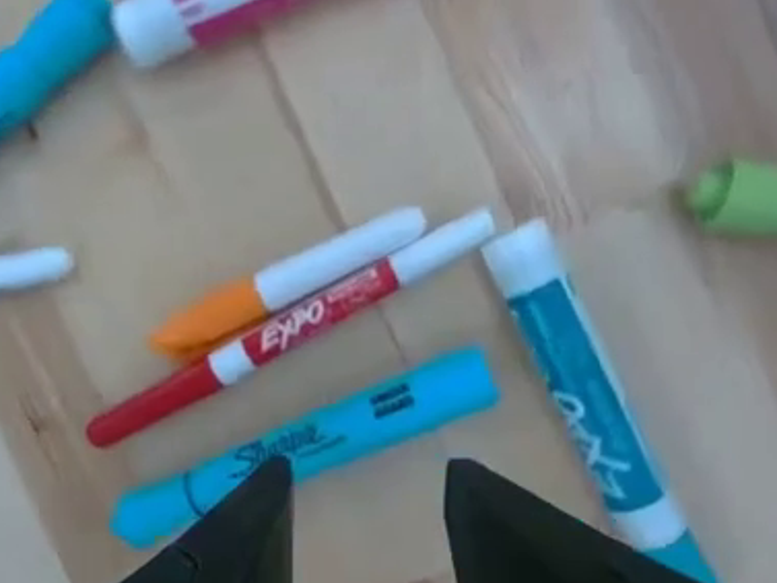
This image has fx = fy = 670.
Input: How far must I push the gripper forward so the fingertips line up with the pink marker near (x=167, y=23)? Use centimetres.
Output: About 10.9 centimetres, forward only.
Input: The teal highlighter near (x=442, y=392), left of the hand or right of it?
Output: Right, as far as I can tell.
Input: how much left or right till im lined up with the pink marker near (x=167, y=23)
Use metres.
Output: Just about 0.048 metres to the left.
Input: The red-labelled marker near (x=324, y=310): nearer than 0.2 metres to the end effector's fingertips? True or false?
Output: true
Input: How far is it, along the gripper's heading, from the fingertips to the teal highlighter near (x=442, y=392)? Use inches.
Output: The teal highlighter near (x=442, y=392): 2.8 inches.
